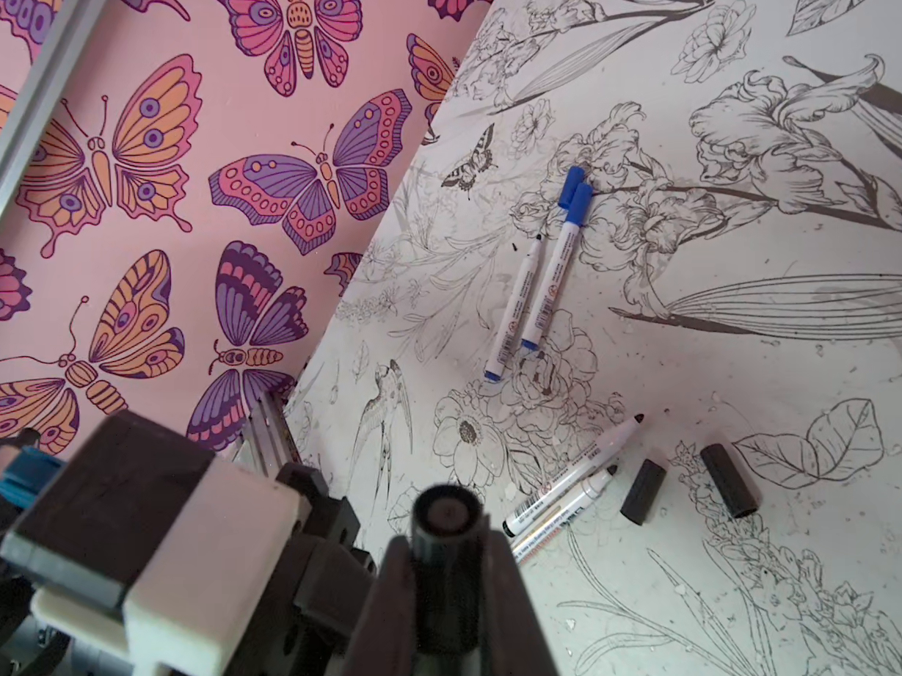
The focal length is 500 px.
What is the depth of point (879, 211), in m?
0.265
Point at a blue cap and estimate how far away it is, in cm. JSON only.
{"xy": [576, 171], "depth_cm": 42.7}
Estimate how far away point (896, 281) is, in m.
0.250
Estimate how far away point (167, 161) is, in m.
0.607
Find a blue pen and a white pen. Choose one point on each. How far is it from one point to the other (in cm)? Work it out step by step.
Blue pen: at (542, 315), depth ≈ 40.1 cm
White pen: at (503, 351), depth ≈ 41.9 cm
Difference in the image plane ≈ 4.2 cm
Depth difference = 41.9 − 40.1 = 1.8 cm
Distance = √(difference in the image plane² + depth difference²) = √(4.2² + 1.8²) = 4.6 cm
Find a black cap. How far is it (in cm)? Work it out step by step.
Position in the image: (640, 498)
Edges: (630, 519), (657, 464)
Apparent size = √((657 − 630)² + (519 − 464)²) = 61 px
Actual size ≈ 3.4 cm
Distance = focal length × actual size / apparent size = 500 × 3.4 / 61 = 27.9 cm
